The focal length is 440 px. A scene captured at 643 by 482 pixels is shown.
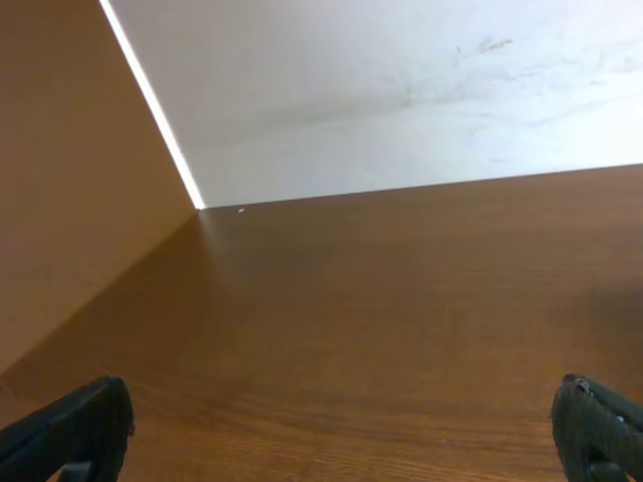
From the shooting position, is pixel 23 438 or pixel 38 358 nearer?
pixel 23 438

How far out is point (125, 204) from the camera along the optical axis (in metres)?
0.665

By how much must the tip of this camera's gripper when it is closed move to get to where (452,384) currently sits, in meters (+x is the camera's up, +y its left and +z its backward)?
(-0.070, -0.089, -0.212)

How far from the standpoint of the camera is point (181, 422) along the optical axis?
0.357 m

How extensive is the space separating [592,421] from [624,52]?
1.728 feet

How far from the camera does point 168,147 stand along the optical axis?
75.2 cm

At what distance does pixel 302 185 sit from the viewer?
70.1cm

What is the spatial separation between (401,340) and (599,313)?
0.510 ft

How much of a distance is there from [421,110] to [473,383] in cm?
38.2

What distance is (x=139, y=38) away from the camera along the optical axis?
26.17 inches

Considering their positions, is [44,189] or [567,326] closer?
[567,326]

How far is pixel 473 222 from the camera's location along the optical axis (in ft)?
1.615

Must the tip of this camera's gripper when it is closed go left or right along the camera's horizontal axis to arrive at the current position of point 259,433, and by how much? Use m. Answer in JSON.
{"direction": "left", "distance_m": 0.050}

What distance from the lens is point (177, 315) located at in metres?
0.504

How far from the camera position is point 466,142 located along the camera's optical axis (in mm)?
568

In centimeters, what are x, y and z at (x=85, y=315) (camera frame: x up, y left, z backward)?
(-9.5, 30.2, -57.2)

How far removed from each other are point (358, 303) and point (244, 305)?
0.134 meters

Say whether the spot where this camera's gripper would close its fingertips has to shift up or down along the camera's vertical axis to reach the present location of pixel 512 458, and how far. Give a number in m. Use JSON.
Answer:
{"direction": "down", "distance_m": 0.095}

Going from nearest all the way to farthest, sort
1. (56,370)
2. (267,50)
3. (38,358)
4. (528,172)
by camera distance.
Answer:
(56,370) → (38,358) → (528,172) → (267,50)

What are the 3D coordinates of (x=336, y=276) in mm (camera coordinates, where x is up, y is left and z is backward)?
(-39, -18, -480)

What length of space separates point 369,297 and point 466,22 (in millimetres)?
341

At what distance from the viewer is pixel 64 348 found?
20.15 inches

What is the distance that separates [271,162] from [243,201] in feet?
0.334

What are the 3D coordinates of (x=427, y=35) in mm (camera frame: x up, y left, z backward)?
(248, -129, -517)

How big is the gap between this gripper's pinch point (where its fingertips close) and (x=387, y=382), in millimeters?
248

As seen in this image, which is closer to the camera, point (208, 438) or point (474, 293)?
point (208, 438)

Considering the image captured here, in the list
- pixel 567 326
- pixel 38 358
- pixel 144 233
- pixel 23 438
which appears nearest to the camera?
pixel 23 438
